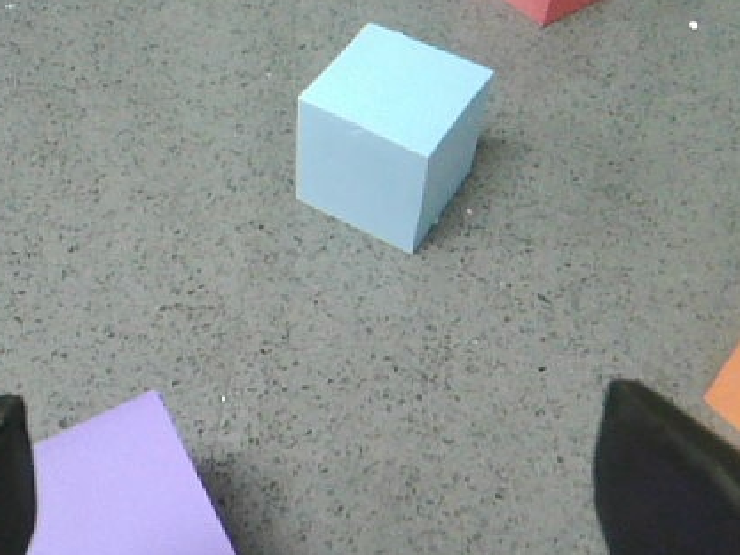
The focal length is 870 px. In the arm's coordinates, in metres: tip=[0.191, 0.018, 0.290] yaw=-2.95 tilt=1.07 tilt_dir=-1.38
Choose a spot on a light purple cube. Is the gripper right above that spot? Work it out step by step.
Light purple cube: at (125, 538)
Where the gripper would land: below the image
Gap right in the image ≈ -0.057 m
Gap up in the image ≈ 0.038 m
Image right, in the arm's axes = (cos(yaw), sin(yaw)) = (cos(-2.95), sin(-2.95)) = (-0.982, -0.190)
Image up, in the arm's axes = (-sin(yaw), cos(yaw)) = (0.190, -0.982)
Move = gap right · image right + gap up · image up = -0.057 · (-0.982, -0.190) + 0.038 · (0.190, -0.982) = (0.063, -0.026) m
Target = tip + move = (0.191, 0.018) + (0.063, -0.026) = (0.254, -0.008) m
Length of the move = √(0.063² + (-0.026)²) = 0.068 m
Lined up (within 0.02 m)? 0.068 ≥ 0.02, so no
